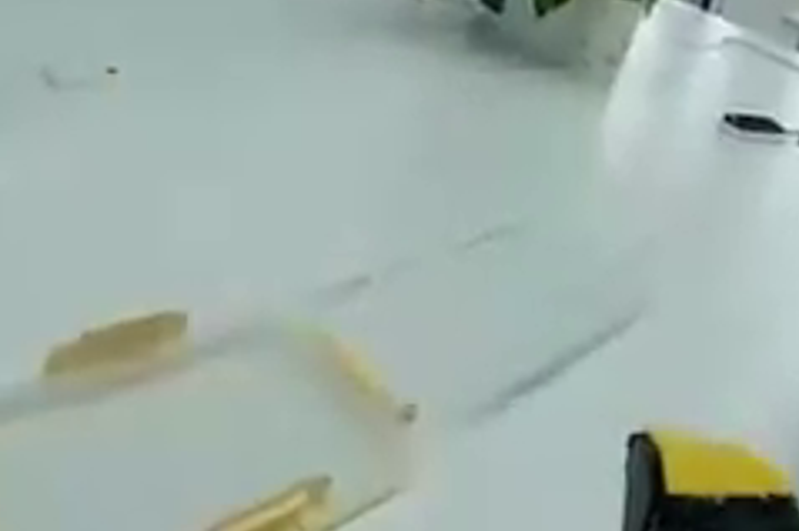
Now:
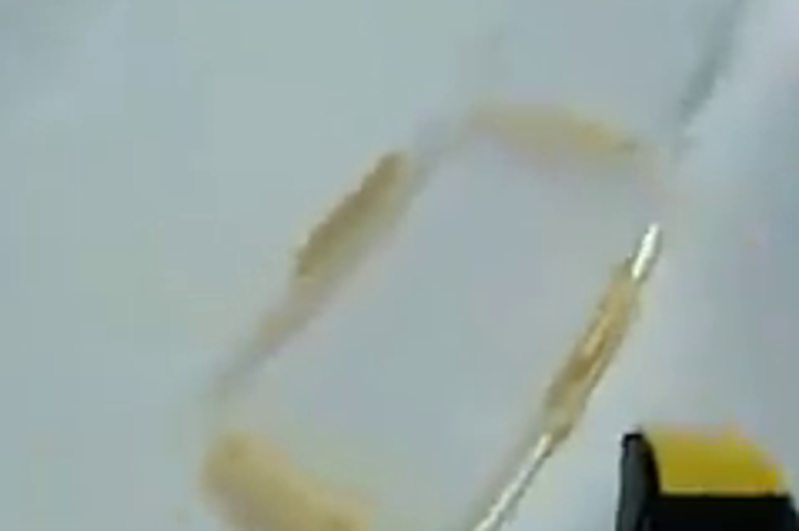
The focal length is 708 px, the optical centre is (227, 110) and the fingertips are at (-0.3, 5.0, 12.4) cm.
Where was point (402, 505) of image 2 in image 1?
out of view
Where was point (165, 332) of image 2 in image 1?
out of view
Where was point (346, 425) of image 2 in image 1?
[12, 499]
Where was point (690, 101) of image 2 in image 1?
[487, 407]
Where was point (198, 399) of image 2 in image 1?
out of view
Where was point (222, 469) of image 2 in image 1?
out of view
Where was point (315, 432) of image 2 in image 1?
out of view
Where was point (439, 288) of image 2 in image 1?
[156, 440]
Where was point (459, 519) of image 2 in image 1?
out of view
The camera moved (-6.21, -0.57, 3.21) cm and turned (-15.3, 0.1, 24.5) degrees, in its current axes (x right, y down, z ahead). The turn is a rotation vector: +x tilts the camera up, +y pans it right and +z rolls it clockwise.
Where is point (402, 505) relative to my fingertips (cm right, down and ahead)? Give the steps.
Match in image 1: out of view, so can't triangulate
Estimated depth ≈ 18.5 cm
Right of the camera ≈ 5.3 cm
Down from the camera ≈ 12.0 cm
From the fingertips = (right, down, depth) − fingertips = (5.3, 12.0, 18.5) − (-0.3, 5.0, 12.4) = (5.6, 7.0, 6.1) cm
Between the fingers? no
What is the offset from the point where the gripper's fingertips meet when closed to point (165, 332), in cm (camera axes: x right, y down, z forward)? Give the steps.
Match in image 1: out of view, so can't triangulate
Estimated depth ≈ 25.9 cm
Right of the camera ≈ -2.4 cm
Down from the camera ≈ 8.4 cm
From the fingertips = (right, down, depth) − fingertips = (-2.4, 8.4, 25.9) − (-0.3, 5.0, 12.4) = (-2.1, 3.4, 13.5) cm
Between the fingers? no
